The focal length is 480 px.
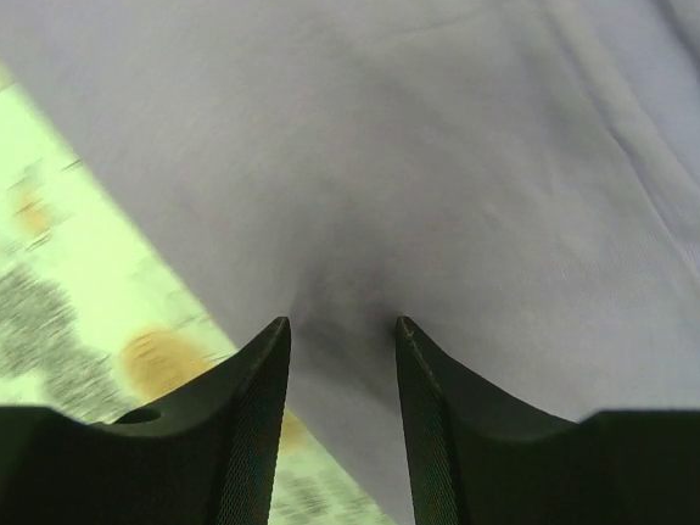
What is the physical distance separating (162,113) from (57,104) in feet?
0.13

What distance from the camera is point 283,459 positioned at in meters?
0.19

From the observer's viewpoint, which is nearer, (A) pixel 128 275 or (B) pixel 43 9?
(B) pixel 43 9

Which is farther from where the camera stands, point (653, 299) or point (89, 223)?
point (89, 223)

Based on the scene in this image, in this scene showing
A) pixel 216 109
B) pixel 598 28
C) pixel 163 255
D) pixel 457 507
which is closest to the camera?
pixel 457 507

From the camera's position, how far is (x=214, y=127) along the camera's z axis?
145 millimetres

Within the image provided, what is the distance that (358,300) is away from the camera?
0.15 metres

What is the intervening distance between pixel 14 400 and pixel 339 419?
0.16 m

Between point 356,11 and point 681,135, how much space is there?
0.09m

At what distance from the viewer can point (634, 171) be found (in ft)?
0.39

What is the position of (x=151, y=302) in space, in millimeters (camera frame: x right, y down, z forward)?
(-74, 15, 177)

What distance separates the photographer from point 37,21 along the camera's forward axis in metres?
0.15

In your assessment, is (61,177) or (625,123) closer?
(625,123)

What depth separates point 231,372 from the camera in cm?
9.7

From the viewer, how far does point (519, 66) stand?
118 millimetres

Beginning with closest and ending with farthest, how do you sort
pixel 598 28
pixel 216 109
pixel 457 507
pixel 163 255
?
1. pixel 457 507
2. pixel 598 28
3. pixel 216 109
4. pixel 163 255

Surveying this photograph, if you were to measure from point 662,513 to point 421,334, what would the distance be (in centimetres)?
9.7

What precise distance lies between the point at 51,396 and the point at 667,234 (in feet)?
0.80

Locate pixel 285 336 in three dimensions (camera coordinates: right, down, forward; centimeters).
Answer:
(-1.8, 2.0, 13.0)

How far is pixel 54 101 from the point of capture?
15.8 centimetres

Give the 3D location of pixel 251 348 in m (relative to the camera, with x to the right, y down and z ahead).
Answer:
(-0.024, 0.021, 0.114)

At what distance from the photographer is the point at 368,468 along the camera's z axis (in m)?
0.18

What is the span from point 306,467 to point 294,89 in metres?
0.14
